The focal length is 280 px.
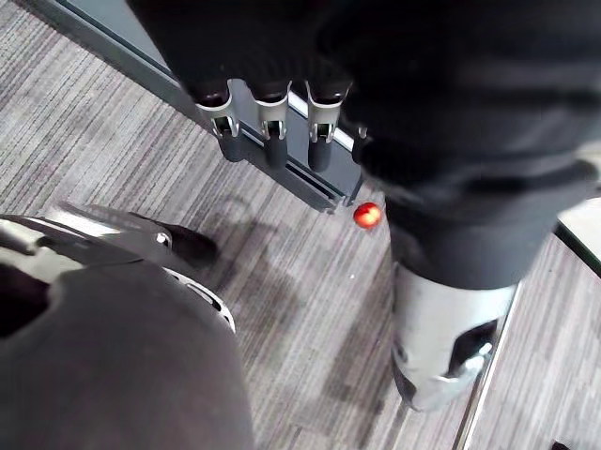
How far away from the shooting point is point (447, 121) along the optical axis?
55mm

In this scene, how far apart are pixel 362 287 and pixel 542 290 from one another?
59.9 centimetres

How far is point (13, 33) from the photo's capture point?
1.547 feet

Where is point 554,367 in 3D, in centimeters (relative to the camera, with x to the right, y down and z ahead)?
(74.3, 40.4, 85.7)

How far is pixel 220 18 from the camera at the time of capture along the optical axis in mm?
66

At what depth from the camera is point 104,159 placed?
0.518 metres

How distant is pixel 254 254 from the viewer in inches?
23.55

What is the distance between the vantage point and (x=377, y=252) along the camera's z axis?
687 mm

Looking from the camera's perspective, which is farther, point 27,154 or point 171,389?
point 27,154

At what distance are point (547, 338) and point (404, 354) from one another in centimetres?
103.6

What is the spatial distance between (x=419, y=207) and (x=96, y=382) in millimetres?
106

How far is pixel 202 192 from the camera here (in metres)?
0.570

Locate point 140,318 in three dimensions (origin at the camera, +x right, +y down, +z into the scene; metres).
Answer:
(-0.072, 0.036, 0.122)

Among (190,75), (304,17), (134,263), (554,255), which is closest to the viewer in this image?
(304,17)

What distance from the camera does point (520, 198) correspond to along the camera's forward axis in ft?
0.203

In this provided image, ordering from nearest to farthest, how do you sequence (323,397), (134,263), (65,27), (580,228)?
(134,263) → (65,27) → (323,397) → (580,228)

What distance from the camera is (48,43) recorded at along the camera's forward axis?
0.490 meters

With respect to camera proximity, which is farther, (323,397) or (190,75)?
(323,397)

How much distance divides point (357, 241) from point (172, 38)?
62.0 cm

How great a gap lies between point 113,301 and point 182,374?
1.72 inches

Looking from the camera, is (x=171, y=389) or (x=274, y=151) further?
(x=274, y=151)

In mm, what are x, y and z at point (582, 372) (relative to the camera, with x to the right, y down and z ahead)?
(875, 445, 898)

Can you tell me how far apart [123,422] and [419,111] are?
112 millimetres
